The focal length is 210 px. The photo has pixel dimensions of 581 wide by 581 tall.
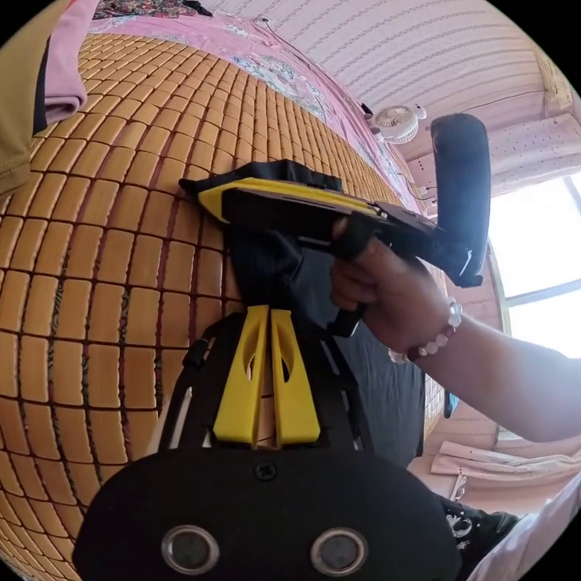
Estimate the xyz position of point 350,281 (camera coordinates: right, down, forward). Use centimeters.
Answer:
(4.1, -0.7, 14.0)

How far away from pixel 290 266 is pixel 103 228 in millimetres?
151

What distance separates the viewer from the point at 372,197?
43.9 centimetres

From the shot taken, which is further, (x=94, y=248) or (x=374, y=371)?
(x=374, y=371)

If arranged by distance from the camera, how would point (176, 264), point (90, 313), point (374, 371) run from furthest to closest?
point (374, 371) → point (176, 264) → point (90, 313)

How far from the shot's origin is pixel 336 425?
6.0 centimetres

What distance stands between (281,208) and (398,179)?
0.940m

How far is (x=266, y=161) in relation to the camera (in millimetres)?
218

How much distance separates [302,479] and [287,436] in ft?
0.056

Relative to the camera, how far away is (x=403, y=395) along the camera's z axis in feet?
1.071

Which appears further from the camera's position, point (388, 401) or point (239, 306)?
point (388, 401)

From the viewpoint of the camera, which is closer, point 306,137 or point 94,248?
point 94,248

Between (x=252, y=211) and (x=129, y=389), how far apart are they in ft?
0.415

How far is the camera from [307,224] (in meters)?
0.115

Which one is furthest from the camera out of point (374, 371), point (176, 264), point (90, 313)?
point (374, 371)

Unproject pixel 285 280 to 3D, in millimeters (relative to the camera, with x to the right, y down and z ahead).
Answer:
(-4, -9, 180)

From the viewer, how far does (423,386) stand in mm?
419

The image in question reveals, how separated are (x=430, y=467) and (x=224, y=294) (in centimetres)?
188.5

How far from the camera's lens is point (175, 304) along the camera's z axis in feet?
0.393

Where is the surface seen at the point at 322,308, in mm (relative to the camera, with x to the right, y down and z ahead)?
(33, 18, 214)

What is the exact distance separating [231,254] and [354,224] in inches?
3.72

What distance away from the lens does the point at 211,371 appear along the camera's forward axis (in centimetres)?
7.5

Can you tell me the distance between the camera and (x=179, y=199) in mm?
137
